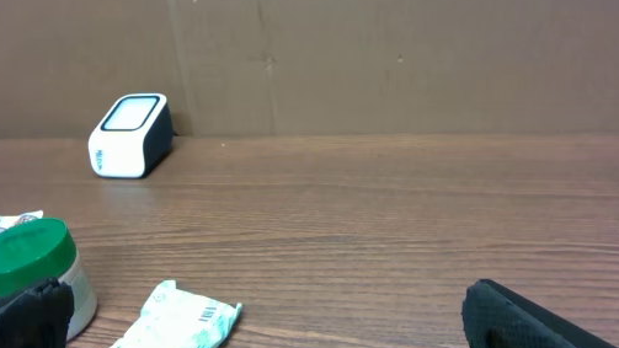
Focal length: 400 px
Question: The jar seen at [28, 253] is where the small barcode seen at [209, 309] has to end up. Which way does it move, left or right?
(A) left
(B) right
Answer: A

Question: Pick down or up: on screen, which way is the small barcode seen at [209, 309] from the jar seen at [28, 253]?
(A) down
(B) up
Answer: A

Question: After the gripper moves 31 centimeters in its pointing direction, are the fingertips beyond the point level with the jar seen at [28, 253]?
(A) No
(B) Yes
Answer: B

